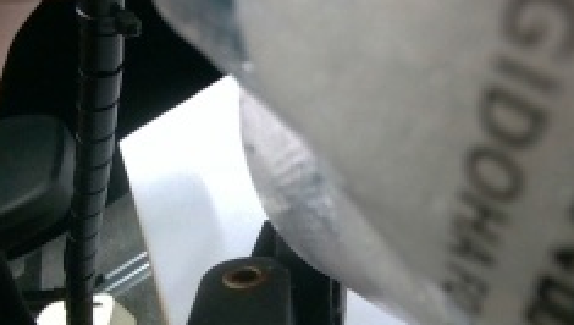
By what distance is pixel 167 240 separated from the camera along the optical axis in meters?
0.335

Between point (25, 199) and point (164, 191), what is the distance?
11.5 centimetres

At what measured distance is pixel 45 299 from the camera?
4.245ft

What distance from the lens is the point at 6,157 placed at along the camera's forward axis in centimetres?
28.2

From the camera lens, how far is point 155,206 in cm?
36.1

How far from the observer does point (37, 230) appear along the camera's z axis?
10.39 inches

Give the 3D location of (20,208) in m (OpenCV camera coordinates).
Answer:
(-0.115, 0.021, 0.255)

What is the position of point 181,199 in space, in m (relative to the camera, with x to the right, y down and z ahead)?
(-0.065, 0.023, 0.353)

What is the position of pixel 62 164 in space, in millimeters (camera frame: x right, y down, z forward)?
(-106, 1, 276)

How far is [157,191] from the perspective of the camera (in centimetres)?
37.0

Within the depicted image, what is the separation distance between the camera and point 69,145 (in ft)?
0.961

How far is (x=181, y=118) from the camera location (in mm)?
412

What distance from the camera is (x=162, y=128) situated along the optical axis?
0.415 metres
